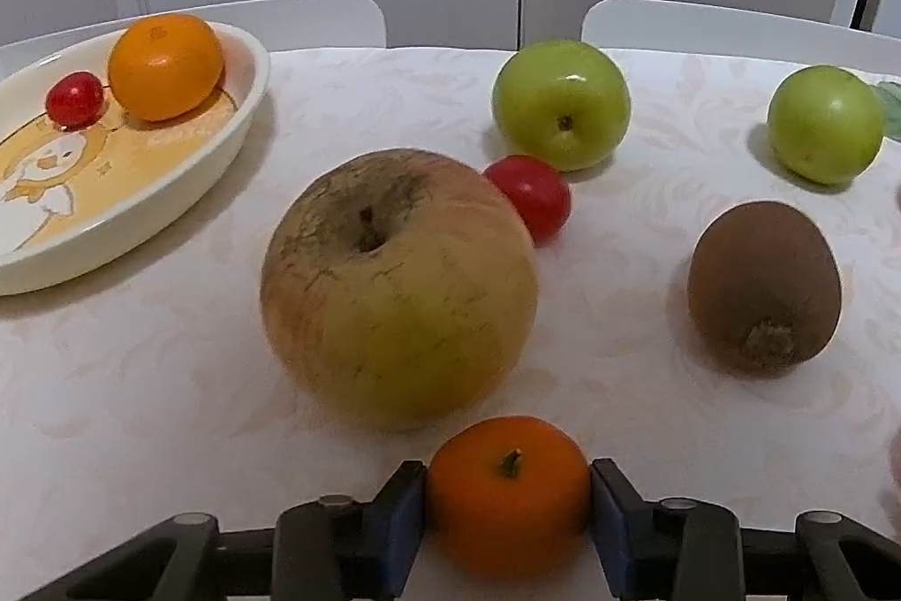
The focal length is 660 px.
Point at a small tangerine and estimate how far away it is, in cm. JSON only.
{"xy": [506, 494], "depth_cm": 13.3}
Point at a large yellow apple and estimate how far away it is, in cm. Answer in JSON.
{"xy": [396, 286], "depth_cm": 14.1}
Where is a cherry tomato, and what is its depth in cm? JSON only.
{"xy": [73, 98], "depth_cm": 26.8}
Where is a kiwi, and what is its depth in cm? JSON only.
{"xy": [765, 300], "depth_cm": 17.6}
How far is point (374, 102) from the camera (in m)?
0.295
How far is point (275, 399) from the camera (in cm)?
18.6
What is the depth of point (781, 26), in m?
0.310
